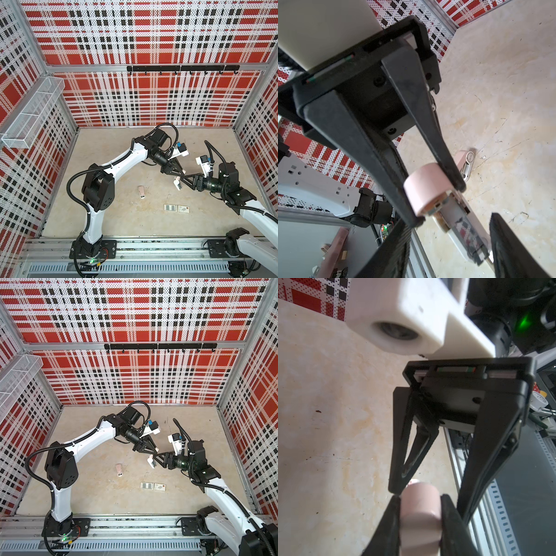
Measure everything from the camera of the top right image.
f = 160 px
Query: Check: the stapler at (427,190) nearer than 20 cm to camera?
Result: Yes
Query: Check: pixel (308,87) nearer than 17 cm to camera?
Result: Yes
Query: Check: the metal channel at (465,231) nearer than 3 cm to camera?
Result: No
